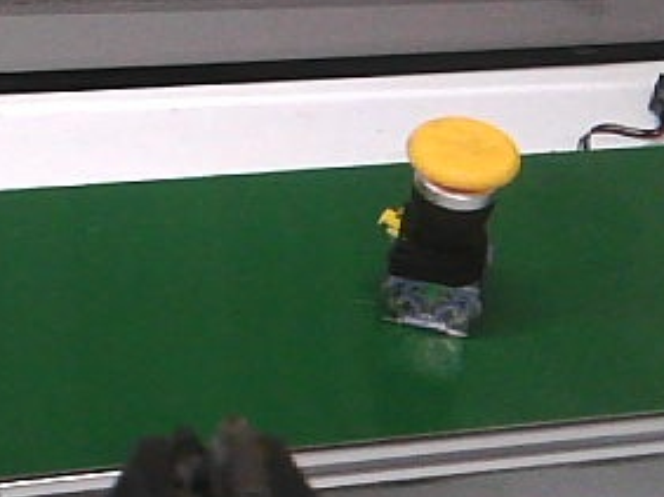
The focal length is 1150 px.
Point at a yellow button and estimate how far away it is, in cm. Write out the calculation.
Pixel: (467, 156)
Endpoints: (408, 155), (519, 155)
Span in the image = 519 − 408 = 111 px
Actual span ≈ 3.8 cm
Depth = focal length × actual span ÷ span in the image = 1150 × 3.8 ÷ 111 = 39.4 cm
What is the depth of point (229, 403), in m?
0.398
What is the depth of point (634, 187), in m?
0.496
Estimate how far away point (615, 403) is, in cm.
40.3
